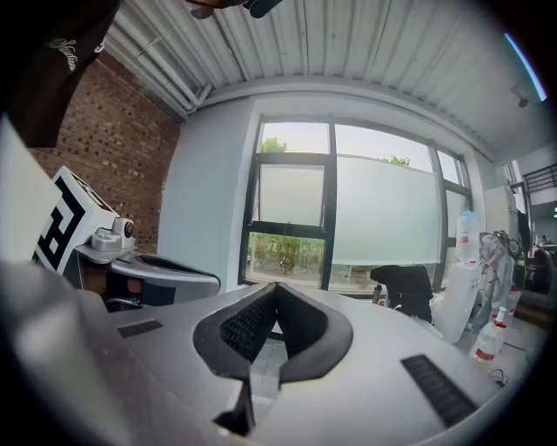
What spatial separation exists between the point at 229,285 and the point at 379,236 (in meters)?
1.67

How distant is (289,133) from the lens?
1.48 meters

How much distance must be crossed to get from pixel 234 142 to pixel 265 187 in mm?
628

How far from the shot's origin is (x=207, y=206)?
48.38 inches

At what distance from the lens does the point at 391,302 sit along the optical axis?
74.0 centimetres

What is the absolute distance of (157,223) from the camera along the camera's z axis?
1.34m

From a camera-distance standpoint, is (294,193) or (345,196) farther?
(294,193)

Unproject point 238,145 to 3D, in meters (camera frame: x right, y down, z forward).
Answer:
(-0.415, -0.786, 1.225)

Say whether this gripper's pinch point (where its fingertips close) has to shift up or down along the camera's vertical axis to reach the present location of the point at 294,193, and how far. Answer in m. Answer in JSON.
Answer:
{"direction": "up", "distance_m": 0.376}

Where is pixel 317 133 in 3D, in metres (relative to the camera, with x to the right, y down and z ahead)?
(0.479, -1.097, 1.428)

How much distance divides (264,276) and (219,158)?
1406 mm

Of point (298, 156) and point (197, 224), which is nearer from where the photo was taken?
point (197, 224)

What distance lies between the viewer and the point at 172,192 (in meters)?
1.35

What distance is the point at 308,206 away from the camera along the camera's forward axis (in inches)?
57.81

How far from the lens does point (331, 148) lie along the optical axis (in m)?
1.32

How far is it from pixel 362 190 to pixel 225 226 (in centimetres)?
148.9

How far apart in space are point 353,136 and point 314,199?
999 millimetres

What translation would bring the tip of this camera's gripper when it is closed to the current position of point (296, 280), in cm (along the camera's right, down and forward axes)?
(20.4, 60.8, 129.5)

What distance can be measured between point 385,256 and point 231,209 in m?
1.73

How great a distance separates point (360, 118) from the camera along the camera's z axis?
1.29 metres

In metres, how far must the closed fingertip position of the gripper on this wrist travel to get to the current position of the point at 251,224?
1.35

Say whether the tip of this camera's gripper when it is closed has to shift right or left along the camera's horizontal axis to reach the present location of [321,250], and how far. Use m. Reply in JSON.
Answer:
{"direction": "right", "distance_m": 0.471}

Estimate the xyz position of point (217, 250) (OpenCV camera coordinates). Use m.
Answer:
(-0.592, 0.278, 1.176)

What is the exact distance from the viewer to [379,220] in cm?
125.5

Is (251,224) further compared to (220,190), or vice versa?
(251,224)
